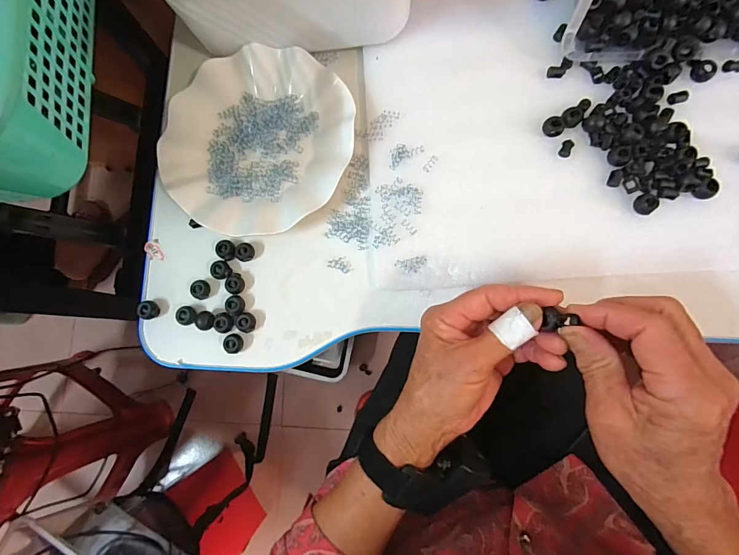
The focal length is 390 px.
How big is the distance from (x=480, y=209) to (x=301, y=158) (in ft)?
0.572

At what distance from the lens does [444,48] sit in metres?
0.380

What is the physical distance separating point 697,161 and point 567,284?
14.9cm

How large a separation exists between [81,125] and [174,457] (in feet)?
3.204

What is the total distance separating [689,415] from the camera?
203 mm

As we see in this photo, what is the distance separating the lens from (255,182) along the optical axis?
36.8 centimetres

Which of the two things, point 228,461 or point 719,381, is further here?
point 228,461

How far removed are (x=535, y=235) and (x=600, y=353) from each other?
134 mm

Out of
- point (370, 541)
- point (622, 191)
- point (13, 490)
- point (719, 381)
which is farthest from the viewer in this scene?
point (13, 490)

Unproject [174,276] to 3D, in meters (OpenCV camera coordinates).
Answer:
(-0.191, -0.001, 0.367)

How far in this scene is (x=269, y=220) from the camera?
351 millimetres

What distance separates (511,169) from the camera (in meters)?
0.357

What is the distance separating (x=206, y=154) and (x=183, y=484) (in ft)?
2.597

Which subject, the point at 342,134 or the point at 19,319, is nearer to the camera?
the point at 342,134

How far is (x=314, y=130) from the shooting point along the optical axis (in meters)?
0.368

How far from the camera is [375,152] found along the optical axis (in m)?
0.366

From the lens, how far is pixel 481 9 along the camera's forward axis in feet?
1.261

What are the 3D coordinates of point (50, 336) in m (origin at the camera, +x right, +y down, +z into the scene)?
(-0.869, 0.159, 1.007)

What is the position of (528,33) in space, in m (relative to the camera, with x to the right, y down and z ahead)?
(0.151, -0.234, 0.376)

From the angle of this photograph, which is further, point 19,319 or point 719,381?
point 19,319

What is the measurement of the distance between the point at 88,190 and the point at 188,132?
3.243 ft

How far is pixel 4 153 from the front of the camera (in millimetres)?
195

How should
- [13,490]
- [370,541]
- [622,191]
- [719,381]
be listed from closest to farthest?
[719,381], [370,541], [622,191], [13,490]
